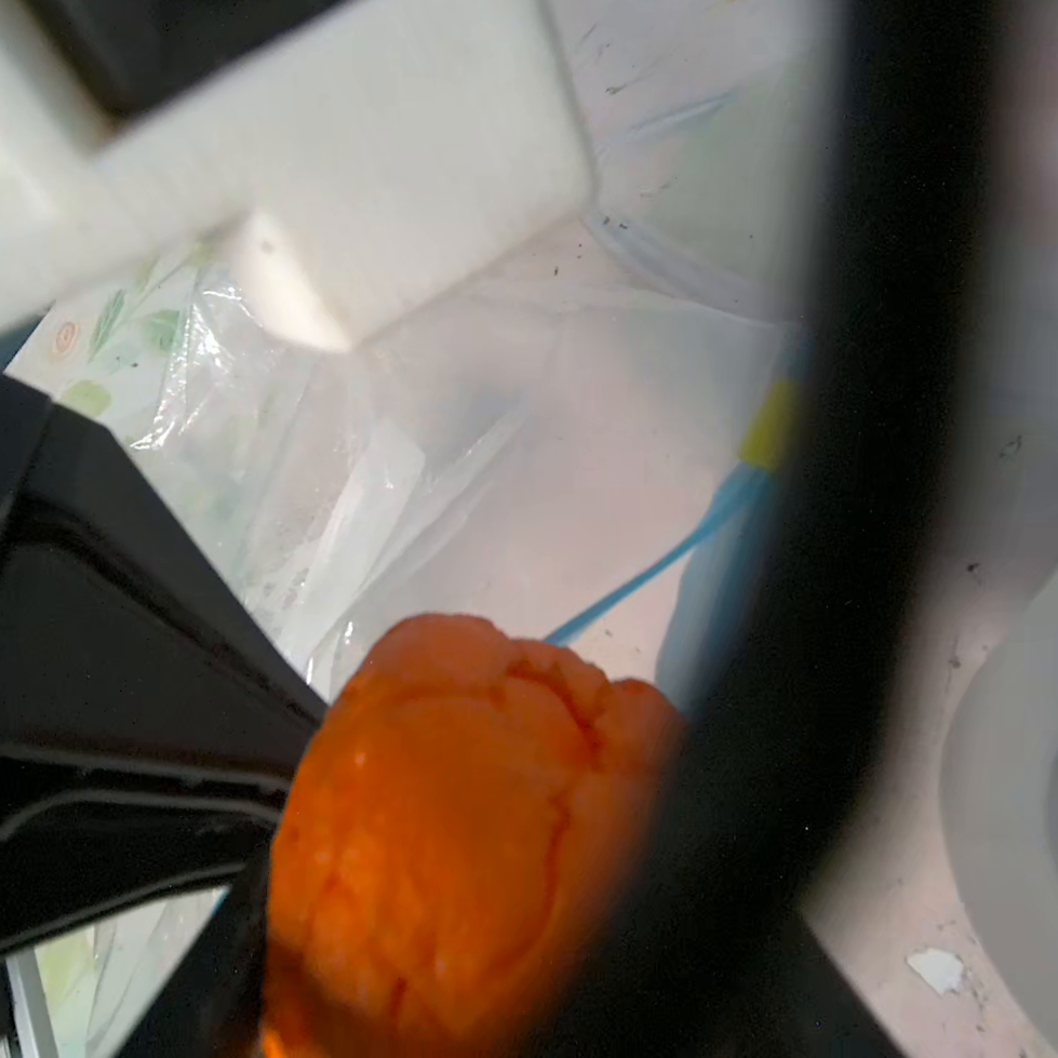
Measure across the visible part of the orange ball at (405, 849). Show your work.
Actual size ≈ 3.2 cm
Edge pixels: (287, 807), (599, 918)
Size in pixels = √((599 − 287)² + (918 − 807)²) = 331 px
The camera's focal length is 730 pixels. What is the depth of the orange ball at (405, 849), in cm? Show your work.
Distance = focal length × actual size / size in pixels = 730 × 3.2 / 331 = 7.1 cm
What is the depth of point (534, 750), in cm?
7.8
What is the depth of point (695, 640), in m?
0.245
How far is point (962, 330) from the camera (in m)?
0.235
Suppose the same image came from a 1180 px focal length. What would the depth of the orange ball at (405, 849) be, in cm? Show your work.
Distance = focal length × actual size / size in pixels = 1180 × 3.2 / 331 = 11.4 cm
